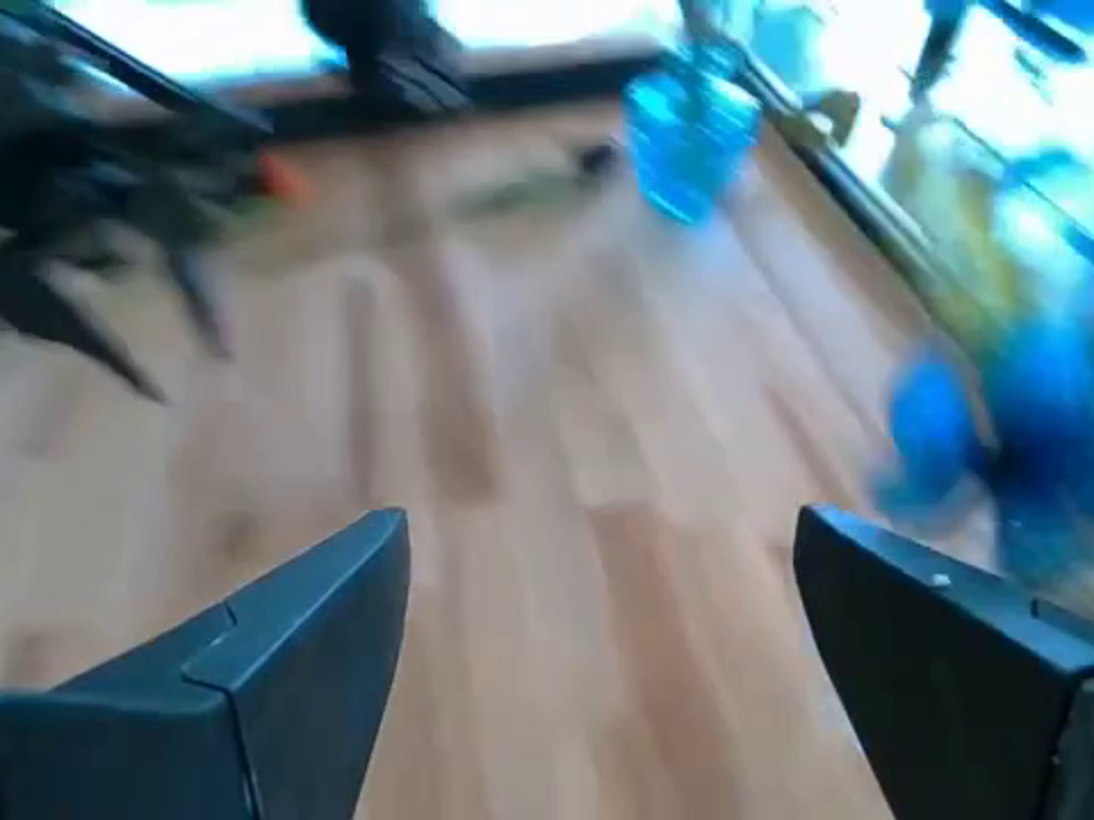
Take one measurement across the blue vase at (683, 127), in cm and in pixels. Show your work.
Real span ≈ 10.1 cm
Edges: (627, 93), (739, 162)
Apparent span = √((739 − 627)² + (162 − 93)²) = 132 px
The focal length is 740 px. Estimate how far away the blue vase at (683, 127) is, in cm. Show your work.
Distance = focal length × real span ÷ apparent span = 740 × 10.1 ÷ 132 = 56.6 cm
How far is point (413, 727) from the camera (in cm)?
34.5
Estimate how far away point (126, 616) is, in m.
0.39
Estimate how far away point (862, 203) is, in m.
0.59
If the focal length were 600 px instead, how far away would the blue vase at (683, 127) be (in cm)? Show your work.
Distance = focal length × real span ÷ apparent span = 600 × 10.1 ÷ 132 = 45.9 cm
